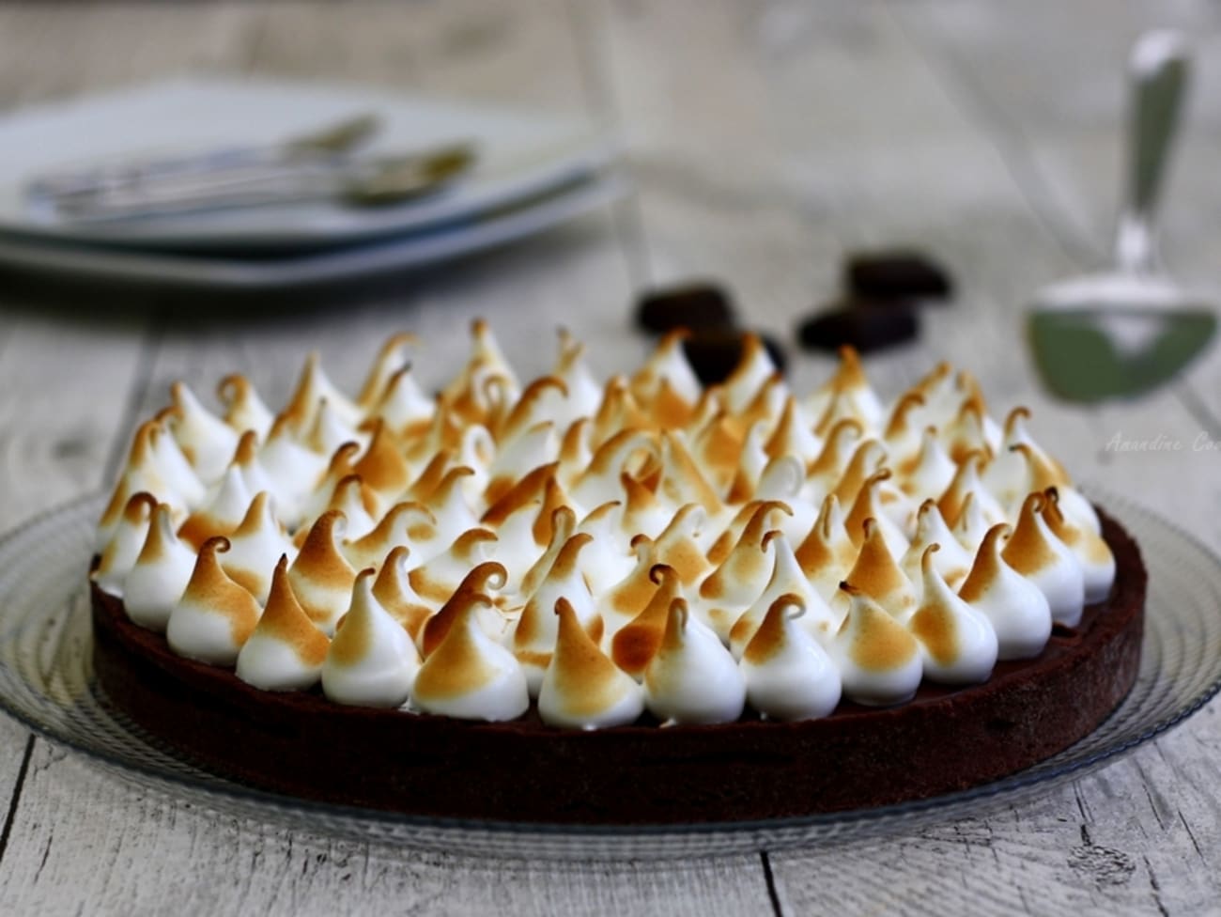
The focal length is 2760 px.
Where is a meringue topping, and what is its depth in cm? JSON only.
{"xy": [627, 549], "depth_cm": 63.5}
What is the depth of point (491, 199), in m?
0.975
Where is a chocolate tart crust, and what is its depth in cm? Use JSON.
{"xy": [635, 754], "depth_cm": 58.4}
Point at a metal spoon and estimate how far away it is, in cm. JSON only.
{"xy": [282, 187], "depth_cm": 99.3}
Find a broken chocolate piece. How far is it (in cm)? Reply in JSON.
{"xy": [859, 326], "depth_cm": 91.8}
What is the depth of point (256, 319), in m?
0.963
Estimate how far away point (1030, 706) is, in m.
0.606
